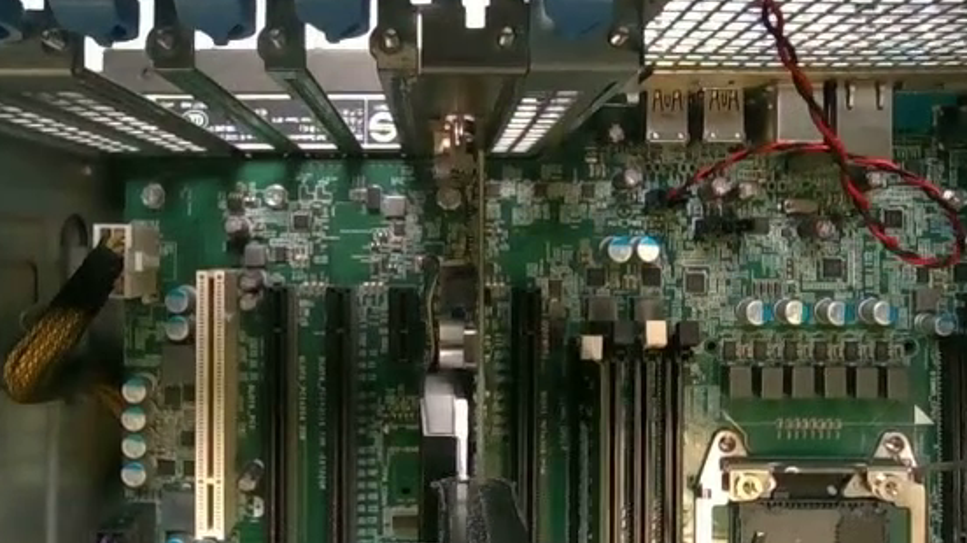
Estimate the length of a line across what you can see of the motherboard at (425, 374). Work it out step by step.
Physical size: about 27.6 cm
Endpoints: (125, 361), (944, 397)
Size in pixels = sqrt((944 - 125)^2 + (397 - 361)^2) = 820 px
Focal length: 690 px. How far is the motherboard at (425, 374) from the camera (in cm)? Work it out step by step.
Distance from the camera = focal length * physical size / size in pixels = 690 * 27.6 / 820 = 23.2 cm
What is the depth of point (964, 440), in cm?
22.6
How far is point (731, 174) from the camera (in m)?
0.229
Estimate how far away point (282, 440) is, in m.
0.229
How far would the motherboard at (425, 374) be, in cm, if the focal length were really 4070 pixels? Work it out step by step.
Distance from the camera = focal length * physical size / size in pixels = 4070 * 27.6 / 820 = 137.0 cm
